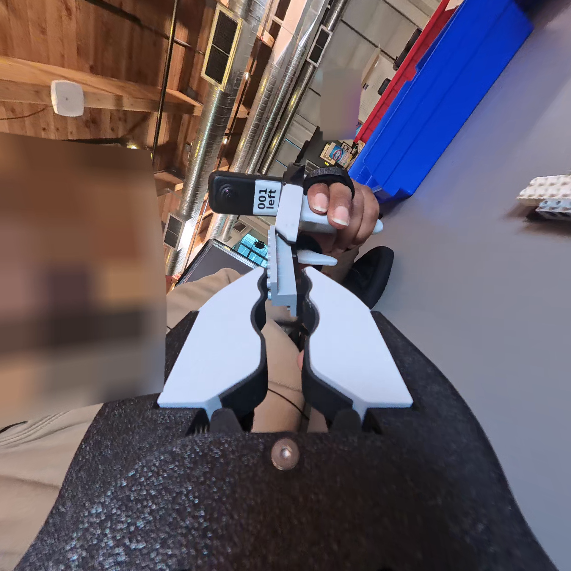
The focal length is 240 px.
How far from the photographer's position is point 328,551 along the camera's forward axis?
0.125ft

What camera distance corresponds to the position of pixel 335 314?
9.3 centimetres

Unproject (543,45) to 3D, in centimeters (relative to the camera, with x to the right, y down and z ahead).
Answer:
(30.8, -28.6, 28.6)

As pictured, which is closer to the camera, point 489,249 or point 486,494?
point 486,494

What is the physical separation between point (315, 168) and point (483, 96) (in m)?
2.731

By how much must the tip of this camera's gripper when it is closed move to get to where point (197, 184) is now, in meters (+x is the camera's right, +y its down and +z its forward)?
(-1.458, -1.651, 3.804)

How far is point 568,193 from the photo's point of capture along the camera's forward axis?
0.444 feet

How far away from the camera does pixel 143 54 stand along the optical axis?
9.059 ft

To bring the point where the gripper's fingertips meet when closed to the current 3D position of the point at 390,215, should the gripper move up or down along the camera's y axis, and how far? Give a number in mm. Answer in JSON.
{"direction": "up", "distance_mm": 121}

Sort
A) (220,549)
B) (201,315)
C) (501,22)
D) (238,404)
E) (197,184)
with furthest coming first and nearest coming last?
(197,184) > (501,22) > (201,315) > (238,404) > (220,549)

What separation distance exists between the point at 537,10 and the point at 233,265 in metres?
0.912

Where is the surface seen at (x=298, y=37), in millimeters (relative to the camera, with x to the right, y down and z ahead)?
(250, -4680, 4518)

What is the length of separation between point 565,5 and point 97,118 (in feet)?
12.123

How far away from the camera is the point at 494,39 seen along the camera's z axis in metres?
0.337

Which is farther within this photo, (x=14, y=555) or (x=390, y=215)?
(x=390, y=215)

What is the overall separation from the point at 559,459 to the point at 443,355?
7.6 cm

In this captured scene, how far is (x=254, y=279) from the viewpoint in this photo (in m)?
0.114

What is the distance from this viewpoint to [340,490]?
0.044 meters

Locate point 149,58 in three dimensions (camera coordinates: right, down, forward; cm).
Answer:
(-161.9, -270.0, 284.5)

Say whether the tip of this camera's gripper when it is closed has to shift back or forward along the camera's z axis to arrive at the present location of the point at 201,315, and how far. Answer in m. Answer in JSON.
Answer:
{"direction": "back", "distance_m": 0.052}

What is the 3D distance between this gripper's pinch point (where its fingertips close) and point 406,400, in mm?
95

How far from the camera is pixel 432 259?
243 millimetres

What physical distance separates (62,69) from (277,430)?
3417 mm

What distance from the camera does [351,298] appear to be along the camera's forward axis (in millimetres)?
102

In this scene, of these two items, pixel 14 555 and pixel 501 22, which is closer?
pixel 14 555

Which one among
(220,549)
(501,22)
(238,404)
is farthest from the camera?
(501,22)

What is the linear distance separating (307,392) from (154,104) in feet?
12.561
